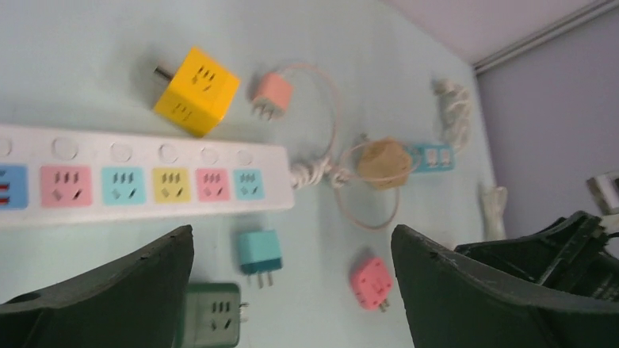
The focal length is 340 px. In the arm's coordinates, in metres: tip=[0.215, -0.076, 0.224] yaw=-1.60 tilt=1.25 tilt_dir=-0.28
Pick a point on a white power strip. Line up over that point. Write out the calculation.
White power strip: pixel (46, 176)
Spot straight below the gripper: (154, 267)
Gap right in the picture ≈ -0.097 m
Gap up in the picture ≈ 0.063 m
Picture right, in the arm's axes = (cos(yaw), sin(yaw)) = (cos(-1.60), sin(-1.60)) = (-0.029, -1.000)
Picture up, in the arm's axes = (-sin(yaw), cos(yaw)) = (1.000, -0.029)
Move = gap right × picture right + gap up × picture up = -0.097 × (-0.029, -1.000) + 0.063 × (1.000, -0.029) = (0.066, 0.095) m
New position = tip + move = (0.215, -0.076) + (0.066, 0.095) = (0.281, 0.019) m
Length of the move = √(0.066² + 0.095²) = 0.116 m
Lined up already (within 0.02 m)? 0.116 ≥ 0.02, so no
